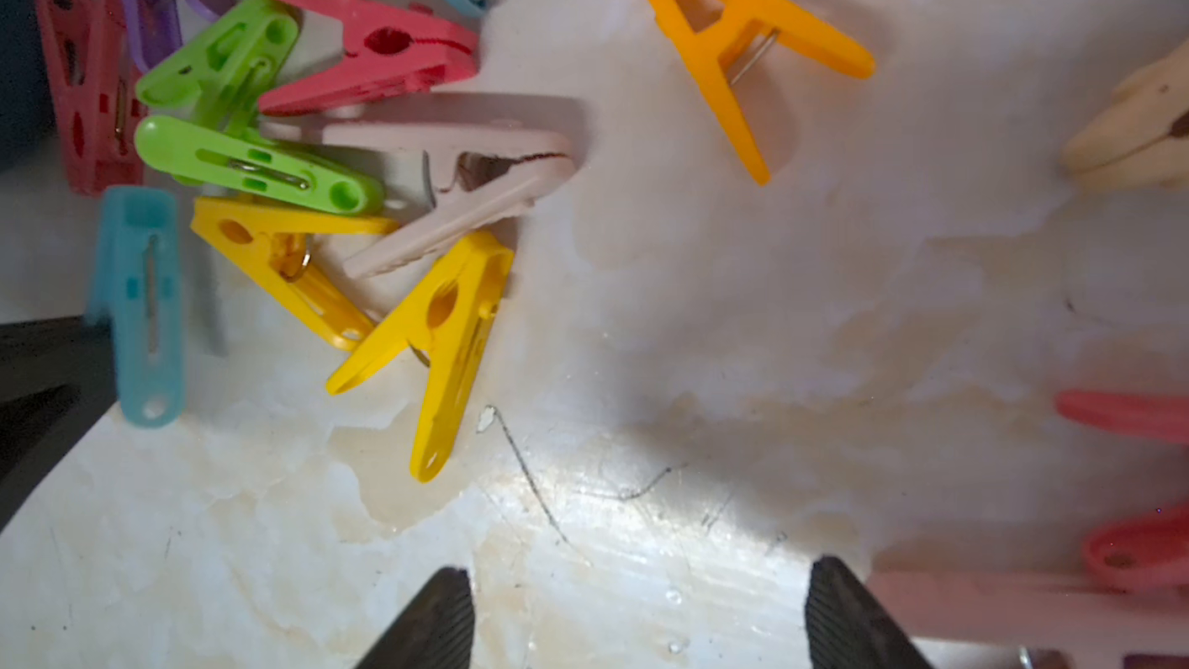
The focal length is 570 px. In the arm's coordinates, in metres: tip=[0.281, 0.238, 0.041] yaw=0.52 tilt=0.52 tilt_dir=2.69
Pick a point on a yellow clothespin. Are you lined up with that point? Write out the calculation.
Yellow clothespin: pixel (443, 320)
Going straight down, the gripper lands at: (693, 518)
Offset right in the picture ≈ -0.058 m
Offset up in the picture ≈ 0.040 m
Picture right, in the arm's axes = (cos(yaw), sin(yaw)) = (cos(0.52), sin(0.52)) = (0.868, 0.497)
Picture up, in the arm's axes = (-sin(yaw), cos(yaw)) = (-0.497, 0.868)
Move = offset right × picture right + offset up × picture up = -0.058 × (0.868, 0.497) + 0.040 × (-0.497, 0.868) = (-0.070, 0.006) m
Goal = tip + move = (0.281, 0.238) + (-0.070, 0.006) = (0.211, 0.244) m
Length of the move = √((-0.070)² + 0.006²) = 0.070 m
Lined up (within 0.02 m)? 0.070 ≥ 0.02, so no
